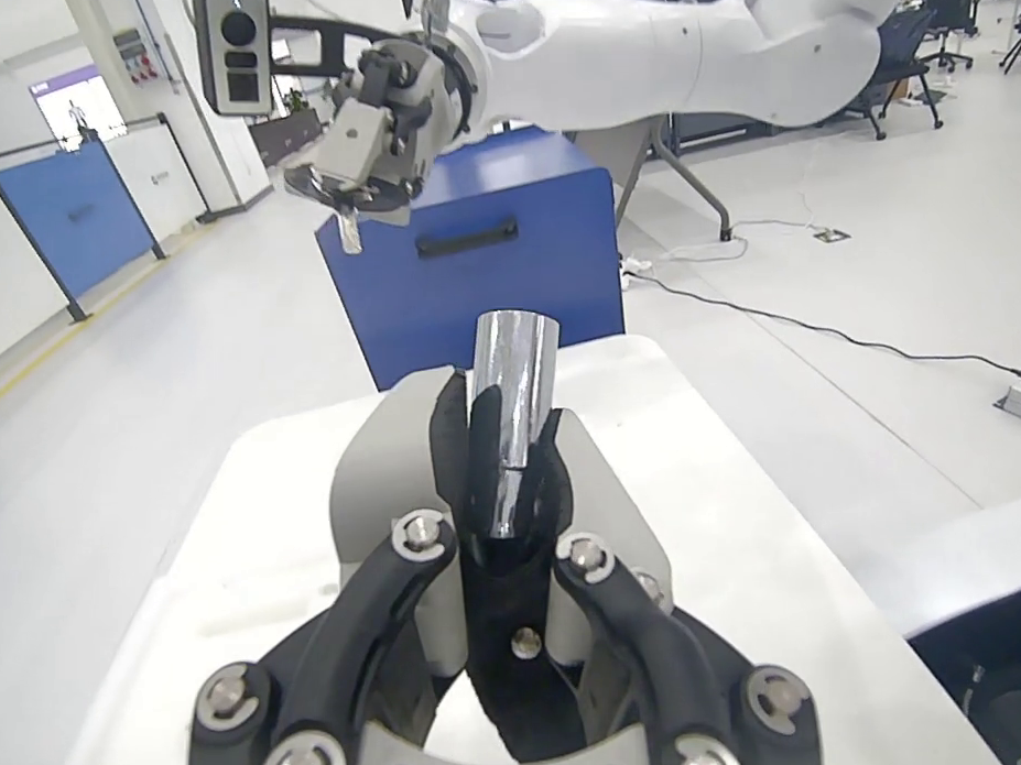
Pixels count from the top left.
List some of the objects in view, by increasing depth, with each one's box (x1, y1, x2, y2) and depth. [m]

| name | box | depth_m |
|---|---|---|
| blue box | [316, 128, 624, 390] | 0.706 |
| office chair | [851, 7, 944, 141] | 3.379 |
| display screen | [29, 65, 126, 150] | 4.535 |
| white barrier panel | [106, 127, 206, 241] | 4.919 |

